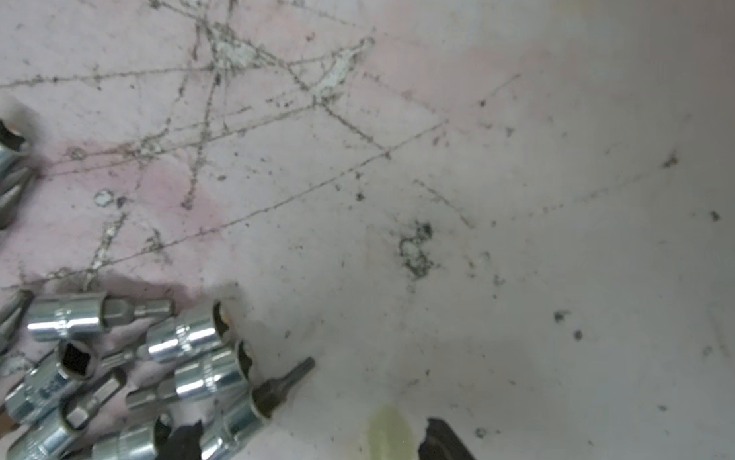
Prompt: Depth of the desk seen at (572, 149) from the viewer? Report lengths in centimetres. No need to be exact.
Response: 11 centimetres

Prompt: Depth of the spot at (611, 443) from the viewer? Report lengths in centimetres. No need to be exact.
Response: 13 centimetres

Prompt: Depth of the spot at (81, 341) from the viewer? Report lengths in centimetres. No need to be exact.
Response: 11 centimetres

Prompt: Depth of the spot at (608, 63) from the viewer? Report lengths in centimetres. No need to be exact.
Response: 11 centimetres

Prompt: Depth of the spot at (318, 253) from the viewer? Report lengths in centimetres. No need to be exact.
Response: 11 centimetres

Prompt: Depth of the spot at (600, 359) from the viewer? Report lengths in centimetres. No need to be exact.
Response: 12 centimetres

